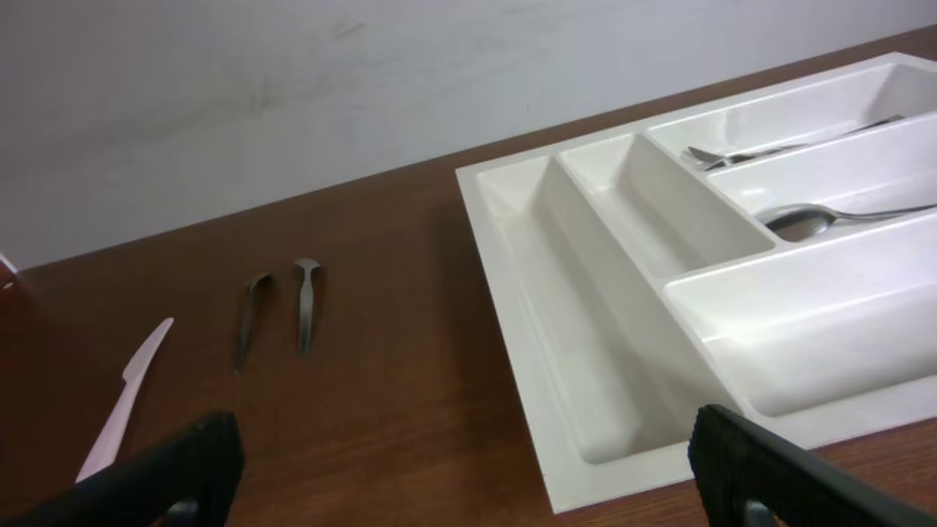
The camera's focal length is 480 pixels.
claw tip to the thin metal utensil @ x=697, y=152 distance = 44 centimetres
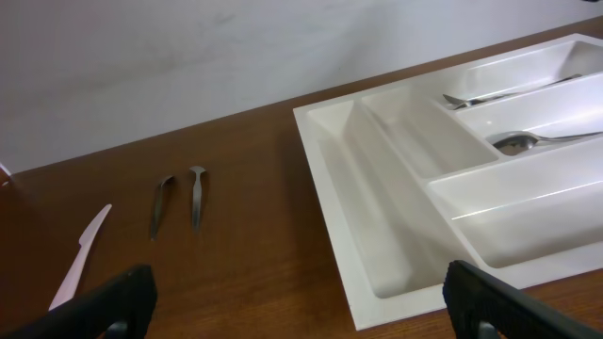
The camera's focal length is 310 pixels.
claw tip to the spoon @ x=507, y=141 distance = 36 centimetres
